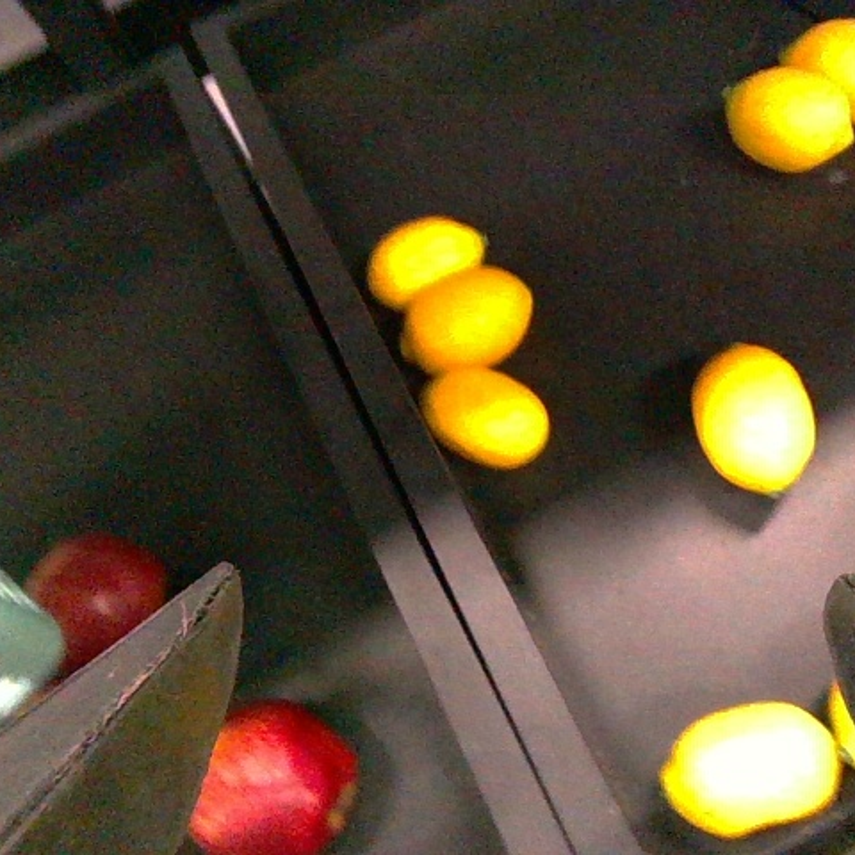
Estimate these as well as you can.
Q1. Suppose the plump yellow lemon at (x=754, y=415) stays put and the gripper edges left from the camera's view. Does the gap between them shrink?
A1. no

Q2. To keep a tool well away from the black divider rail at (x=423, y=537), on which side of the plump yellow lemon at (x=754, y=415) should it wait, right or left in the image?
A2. right

